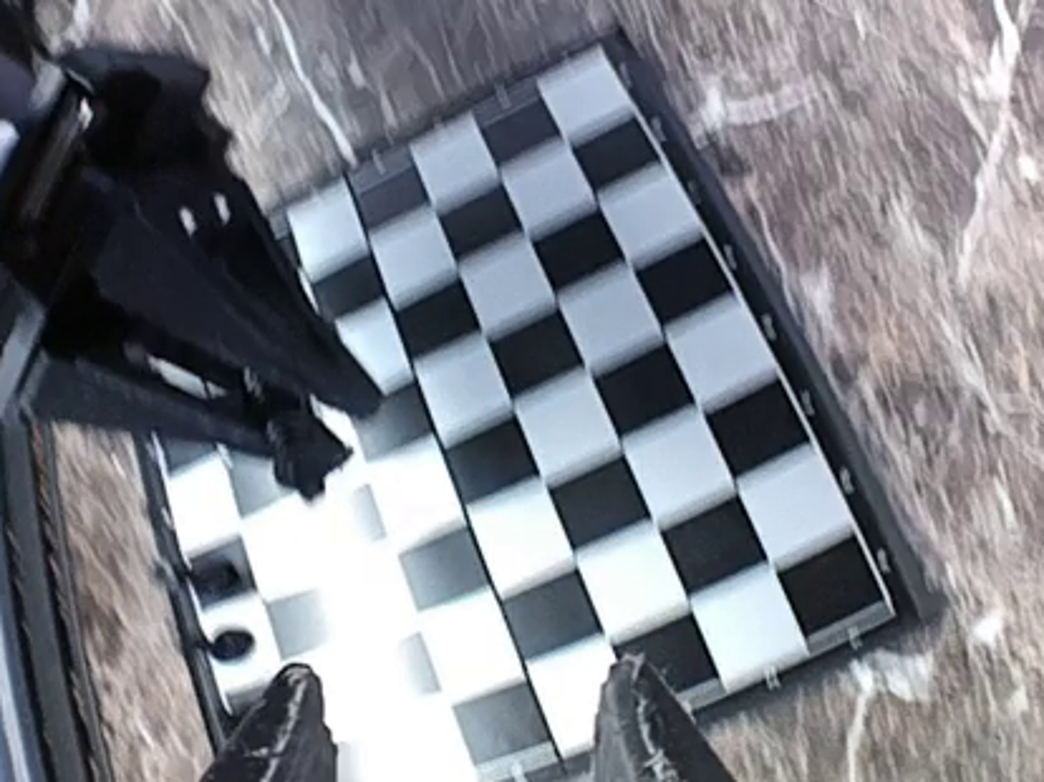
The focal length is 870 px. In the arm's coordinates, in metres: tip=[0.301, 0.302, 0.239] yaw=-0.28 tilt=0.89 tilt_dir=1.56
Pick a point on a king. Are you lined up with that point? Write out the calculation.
King: pixel (288, 452)
Going straight down, the gripper lands at: (657, 636)
Offset right in the picture ≈ -0.068 m
Offset up in the picture ≈ 0.049 m
Picture right, in the arm's axes = (cos(yaw), sin(yaw)) = (cos(-0.28), sin(-0.28)) = (0.961, -0.276)
Picture up, in the arm's axes = (-sin(yaw), cos(yaw)) = (0.276, 0.961)
Move = offset right × picture right + offset up × picture up = -0.068 × (0.961, -0.276) + 0.049 × (0.276, 0.961) = (-0.052, 0.066) m
New position = tip + move = (0.301, 0.302) + (-0.052, 0.066) = (0.249, 0.368) m
Distance to move = √((-0.052)² + 0.066²) = 0.084 m
Lined up (within 0.02 m)? 0.084 ≥ 0.02, so no
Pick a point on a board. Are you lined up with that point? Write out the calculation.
Board: pixel (611, 341)
Going straight down, the gripper lands at: (657, 636)
Offset right in the picture ≈ -0.009 m
Offset up in the picture ≈ 0.111 m
Picture right, in the arm's axes = (cos(yaw), sin(yaw)) = (cos(-0.28), sin(-0.28)) = (0.961, -0.276)
Picture up, in the arm's axes = (-sin(yaw), cos(yaw)) = (0.276, 0.961)
Move = offset right × picture right + offset up × picture up = -0.009 × (0.961, -0.276) + 0.111 × (0.276, 0.961) = (0.022, 0.109) m
New position = tip + move = (0.301, 0.302) + (0.022, 0.109) = (0.323, 0.411) m
Distance to move = √(0.022² + 0.109²) = 0.111 m
Lined up (within 0.02 m)? 0.111 ≥ 0.02, so no
